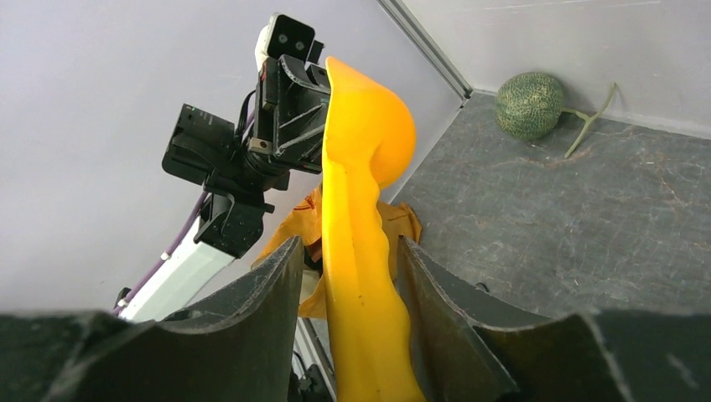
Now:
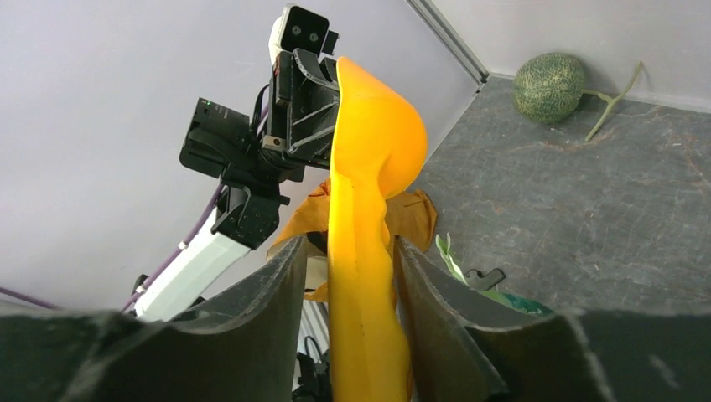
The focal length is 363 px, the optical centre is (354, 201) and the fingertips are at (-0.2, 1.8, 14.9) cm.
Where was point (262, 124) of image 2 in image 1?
[248, 130]
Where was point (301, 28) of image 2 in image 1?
[287, 37]
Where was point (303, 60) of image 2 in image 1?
[289, 65]
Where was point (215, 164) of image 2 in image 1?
[198, 171]
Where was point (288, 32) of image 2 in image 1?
[274, 40]
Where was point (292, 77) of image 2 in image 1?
[278, 82]
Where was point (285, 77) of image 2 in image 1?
[272, 82]
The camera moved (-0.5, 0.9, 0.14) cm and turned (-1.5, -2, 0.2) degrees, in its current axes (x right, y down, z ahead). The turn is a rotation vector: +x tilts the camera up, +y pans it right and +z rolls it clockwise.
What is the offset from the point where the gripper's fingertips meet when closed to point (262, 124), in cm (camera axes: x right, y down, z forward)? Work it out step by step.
Match in image 1: (248, 130)
Lens distortion: small
With the camera's turn undone = (248, 130) rotated by (1.5, 2, -0.2) degrees = (261, 121)
Parallax in y = 121 - 124 = -3 px, too small to triangulate
Depth by eye ≈ 35.1 cm
Right of the camera = (x - centre x) * depth / focal length = (262 - 354) * 35.1 / 363 = -8.9 cm
Down from the camera = (y - centre y) * depth / focal length = (124 - 201) * 35.1 / 363 = -7.4 cm
Offset = (right, down, depth) - fingertips = (-8.9, -7.4, 35.1) - (-0.2, 1.8, 14.9) = (-8.7, -9.2, 20.2) cm
If I closed now, would that point be between the fingertips? no
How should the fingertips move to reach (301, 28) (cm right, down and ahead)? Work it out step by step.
Match in image 1: (287, 37)
Lens distortion: small
With the camera's turn undone = (287, 37) rotated by (1.5, 2, -0.2) degrees = (299, 27)
Parallax in x = 299 - 301 = -2 px, too small to triangulate
Depth by eye ≈ 34.0 cm
Right of the camera ≈ -5.0 cm
Down from the camera ≈ -16.4 cm
Offset = (right, down, depth) - fingertips = (-5.0, -16.4, 34.0) - (-0.2, 1.8, 14.9) = (-4.8, -18.2, 19.1) cm
If I closed now, would that point be between the fingertips? no
